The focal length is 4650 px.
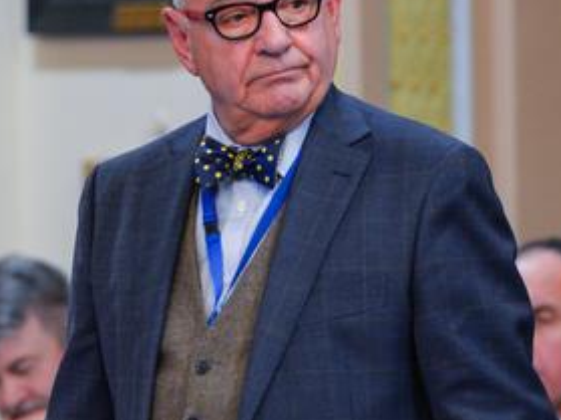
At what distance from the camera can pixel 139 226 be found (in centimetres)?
530

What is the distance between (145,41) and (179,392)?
667cm

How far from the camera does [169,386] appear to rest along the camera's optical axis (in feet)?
16.6

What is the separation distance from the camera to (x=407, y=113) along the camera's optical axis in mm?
9718

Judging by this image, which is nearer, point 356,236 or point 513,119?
point 356,236

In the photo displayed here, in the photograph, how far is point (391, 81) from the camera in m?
9.63

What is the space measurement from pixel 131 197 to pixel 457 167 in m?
0.54

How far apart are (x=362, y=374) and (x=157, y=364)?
0.31 m

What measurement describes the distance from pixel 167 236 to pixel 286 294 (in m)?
0.34

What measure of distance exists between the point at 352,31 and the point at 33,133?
2639 millimetres

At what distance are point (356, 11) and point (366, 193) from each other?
4.49 metres

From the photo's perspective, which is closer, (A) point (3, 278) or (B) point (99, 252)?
(B) point (99, 252)

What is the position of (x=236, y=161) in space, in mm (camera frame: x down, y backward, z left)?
(-53, -5141, 49)

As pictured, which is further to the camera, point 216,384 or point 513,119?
point 513,119

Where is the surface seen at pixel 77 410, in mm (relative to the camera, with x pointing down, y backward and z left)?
(232, -5360, 234)

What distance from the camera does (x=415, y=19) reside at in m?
9.81

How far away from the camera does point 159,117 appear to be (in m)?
11.6

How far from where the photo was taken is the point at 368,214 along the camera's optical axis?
4.99 m

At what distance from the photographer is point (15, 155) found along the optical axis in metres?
12.1

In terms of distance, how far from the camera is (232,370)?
4.97m

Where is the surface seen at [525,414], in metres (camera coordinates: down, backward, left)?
(0.21, -4.81, -0.25)
